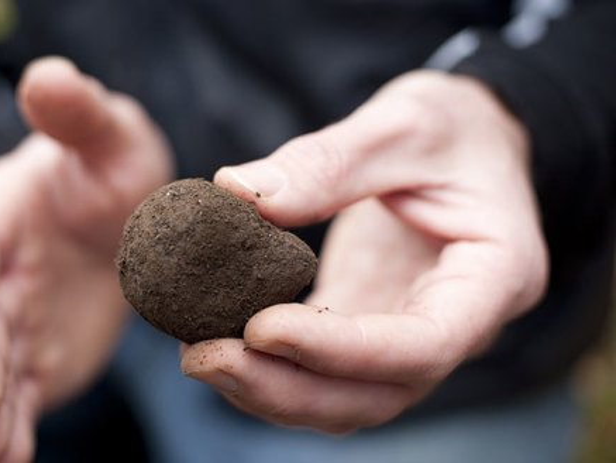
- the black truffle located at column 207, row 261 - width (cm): 4
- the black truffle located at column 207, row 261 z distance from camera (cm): 32
